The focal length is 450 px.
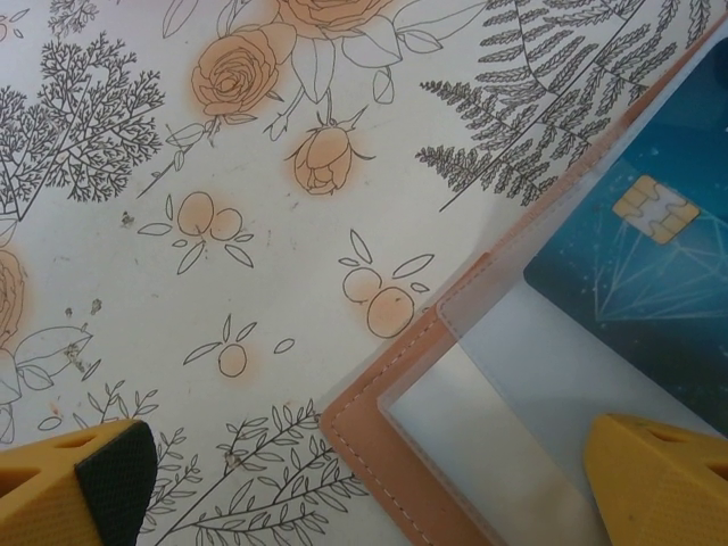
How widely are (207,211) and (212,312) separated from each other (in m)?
0.028

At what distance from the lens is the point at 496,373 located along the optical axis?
4.03 inches

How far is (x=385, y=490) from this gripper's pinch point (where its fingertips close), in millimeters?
19

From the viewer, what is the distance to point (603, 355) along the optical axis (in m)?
0.097

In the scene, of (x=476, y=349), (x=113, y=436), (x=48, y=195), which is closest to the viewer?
(x=113, y=436)

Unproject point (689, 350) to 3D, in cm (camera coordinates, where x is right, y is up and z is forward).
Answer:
(6.3, -1.5, 8.4)

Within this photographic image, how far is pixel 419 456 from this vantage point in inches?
4.07

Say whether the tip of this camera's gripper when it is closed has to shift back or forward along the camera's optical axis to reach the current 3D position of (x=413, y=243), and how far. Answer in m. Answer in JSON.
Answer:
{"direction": "forward", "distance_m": 0.019}

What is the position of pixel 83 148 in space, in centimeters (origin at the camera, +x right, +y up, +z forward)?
(-8.5, 3.8, 13.6)

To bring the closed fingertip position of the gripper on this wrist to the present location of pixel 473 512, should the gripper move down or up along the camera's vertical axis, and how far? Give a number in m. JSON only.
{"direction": "down", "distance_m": 0.019}

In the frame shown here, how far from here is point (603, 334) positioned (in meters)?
0.092

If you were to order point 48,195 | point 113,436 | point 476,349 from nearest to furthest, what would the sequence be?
1. point 113,436
2. point 476,349
3. point 48,195

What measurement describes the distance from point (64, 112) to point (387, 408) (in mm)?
134

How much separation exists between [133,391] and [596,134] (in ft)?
0.448

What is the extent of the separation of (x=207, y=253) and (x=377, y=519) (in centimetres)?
8.0

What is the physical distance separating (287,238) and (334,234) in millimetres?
13

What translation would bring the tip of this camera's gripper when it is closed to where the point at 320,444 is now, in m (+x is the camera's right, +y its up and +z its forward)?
(-0.011, -0.007, 0.016)

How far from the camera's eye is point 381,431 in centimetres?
10.6

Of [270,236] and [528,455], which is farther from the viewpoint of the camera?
[270,236]

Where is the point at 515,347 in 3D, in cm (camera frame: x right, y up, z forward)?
(3.6, -1.7, 10.2)

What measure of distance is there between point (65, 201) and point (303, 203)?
7.6 cm

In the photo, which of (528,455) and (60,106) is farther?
(60,106)

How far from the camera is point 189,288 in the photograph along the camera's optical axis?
12.2 cm

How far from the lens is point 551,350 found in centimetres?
9.9

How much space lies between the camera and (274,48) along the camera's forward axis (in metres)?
0.128

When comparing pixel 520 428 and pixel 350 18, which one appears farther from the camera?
pixel 350 18

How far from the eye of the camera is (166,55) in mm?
135
